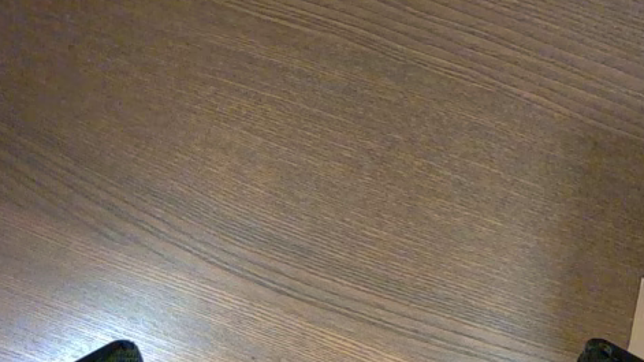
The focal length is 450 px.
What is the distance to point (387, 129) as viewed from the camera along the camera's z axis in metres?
0.274

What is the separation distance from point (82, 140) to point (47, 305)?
0.119m

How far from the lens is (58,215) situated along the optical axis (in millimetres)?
319

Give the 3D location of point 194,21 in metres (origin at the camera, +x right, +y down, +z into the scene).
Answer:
(-0.080, -0.101, 0.297)

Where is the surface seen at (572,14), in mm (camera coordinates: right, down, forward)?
(147, -98, 252)

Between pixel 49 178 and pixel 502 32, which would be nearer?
pixel 502 32

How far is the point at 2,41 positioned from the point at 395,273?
0.305 meters

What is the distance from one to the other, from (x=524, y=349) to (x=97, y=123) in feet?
1.027

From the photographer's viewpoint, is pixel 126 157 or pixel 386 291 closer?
pixel 386 291

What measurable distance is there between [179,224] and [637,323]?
0.292m

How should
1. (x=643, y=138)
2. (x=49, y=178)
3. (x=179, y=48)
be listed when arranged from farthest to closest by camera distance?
(x=49, y=178) → (x=179, y=48) → (x=643, y=138)

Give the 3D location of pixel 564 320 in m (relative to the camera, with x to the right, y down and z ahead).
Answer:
(0.149, 0.086, 0.255)

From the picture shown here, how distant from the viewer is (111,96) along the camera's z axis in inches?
12.17

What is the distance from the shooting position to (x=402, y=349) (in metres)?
0.275

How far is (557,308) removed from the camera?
256mm

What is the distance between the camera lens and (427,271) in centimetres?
27.1

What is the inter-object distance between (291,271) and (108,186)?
0.136 metres

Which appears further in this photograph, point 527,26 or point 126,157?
point 126,157

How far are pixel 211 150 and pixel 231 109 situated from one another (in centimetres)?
3.0

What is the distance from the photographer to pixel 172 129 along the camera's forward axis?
0.301 meters

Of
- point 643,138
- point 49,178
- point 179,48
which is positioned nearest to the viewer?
point 643,138

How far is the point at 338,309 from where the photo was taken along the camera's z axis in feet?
0.926

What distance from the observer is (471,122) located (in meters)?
0.264
